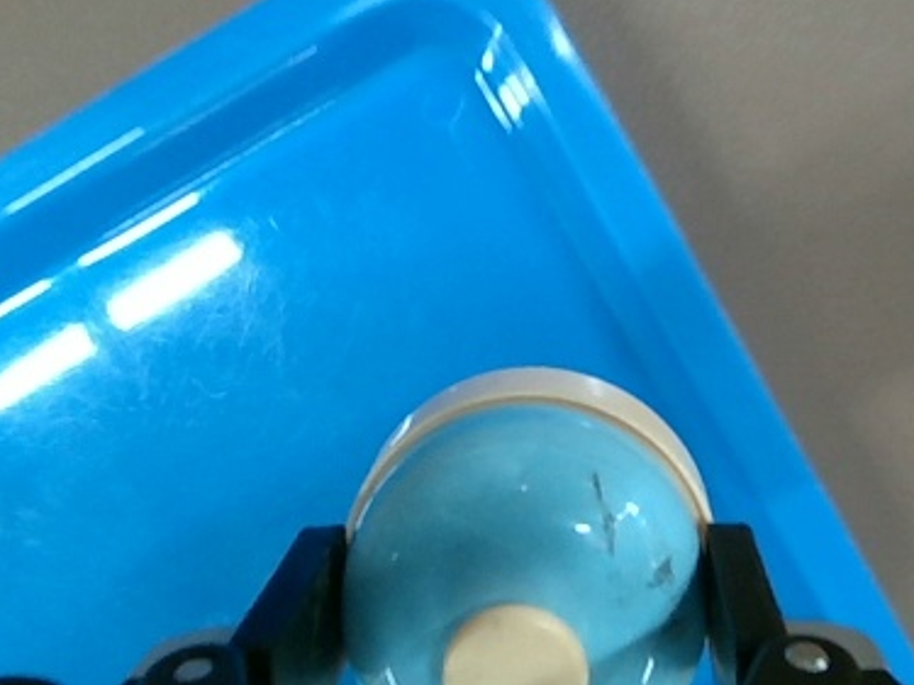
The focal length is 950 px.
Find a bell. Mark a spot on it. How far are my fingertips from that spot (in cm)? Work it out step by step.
Where the fingertips would meet: at (522, 566), depth ~ 16.4 cm
Bell: at (517, 586), depth ~ 12.7 cm
Ahead = object depth - fingertip depth = 12.7 - 16.4 = -3.7 cm
Right of the fingertips ~ 0.2 cm
Down from the fingertips ~ -1.1 cm
Straight-line distance = sqrt(ahead**2 + right**2 + down**2) = sqrt((-3.7)**2 + 0.2**2 + (-1.1)**2) = 3.9 cm
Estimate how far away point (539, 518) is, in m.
0.130
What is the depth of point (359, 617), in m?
0.137
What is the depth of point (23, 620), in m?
0.269
